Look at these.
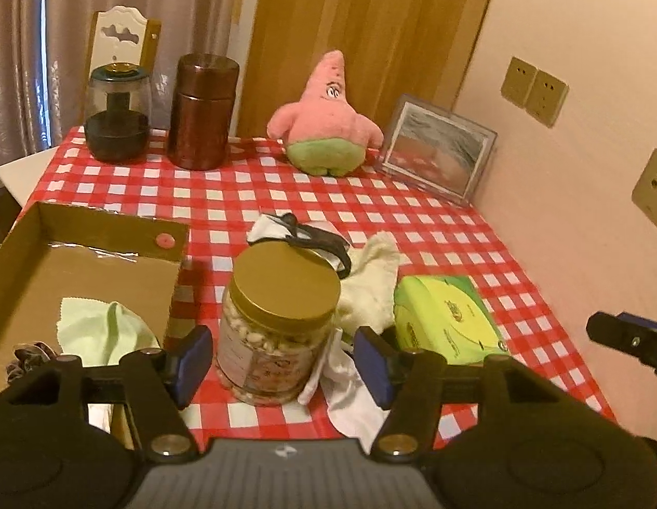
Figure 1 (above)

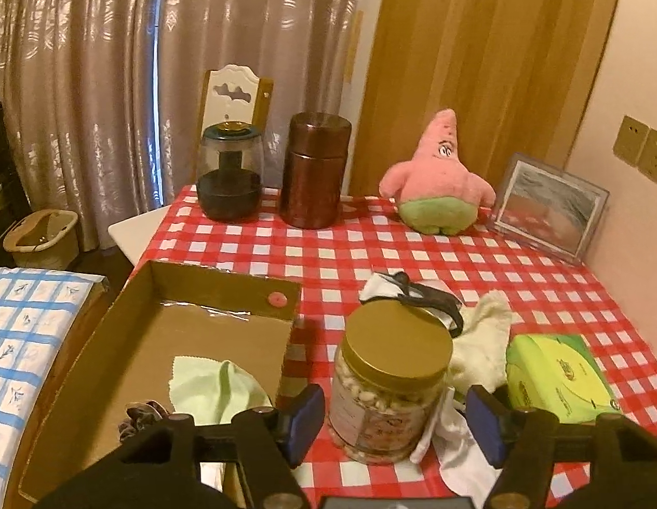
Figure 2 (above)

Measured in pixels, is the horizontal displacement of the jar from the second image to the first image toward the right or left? left
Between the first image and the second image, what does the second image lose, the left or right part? right
